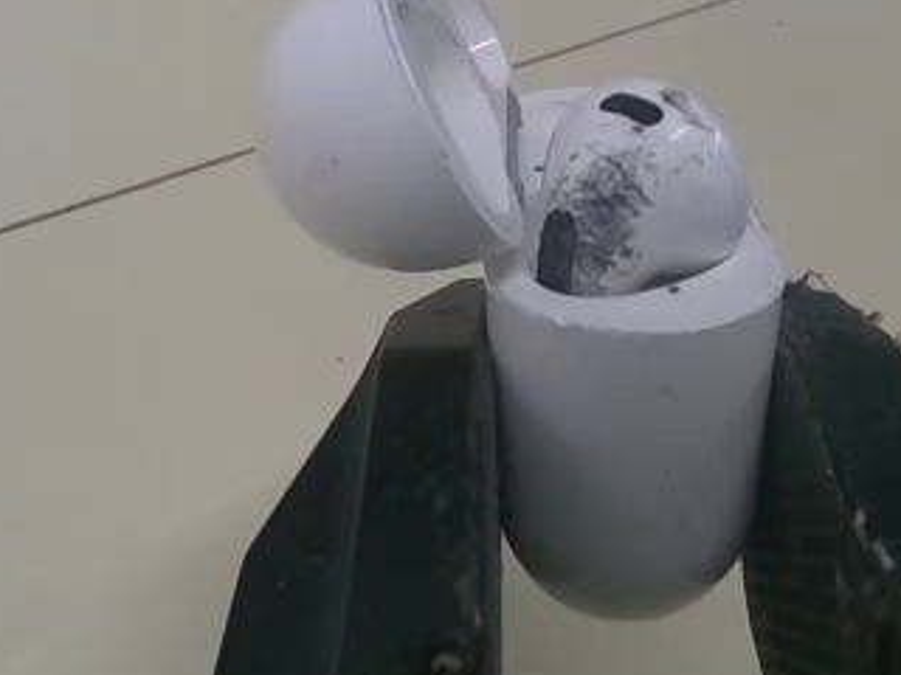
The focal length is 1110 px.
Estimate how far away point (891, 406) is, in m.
0.070
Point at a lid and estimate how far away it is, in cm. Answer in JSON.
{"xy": [387, 102], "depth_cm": 6.6}
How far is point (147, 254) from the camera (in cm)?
21.7
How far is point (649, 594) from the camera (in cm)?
7.8
